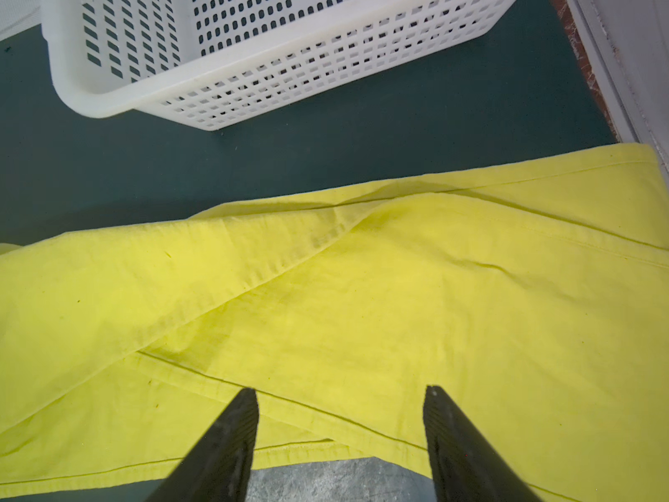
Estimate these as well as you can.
To come in line with the stationary gripper, must the pants at (359, 304) move to the left? Return a boolean.

true

in the photo, which way should the gripper shift sideways to get out of the way of the white plastic basket at (273, 86)?

right

Please state whether the white plastic basket at (273, 86) is down or up from the pants at (359, 304) in the image frame.

up

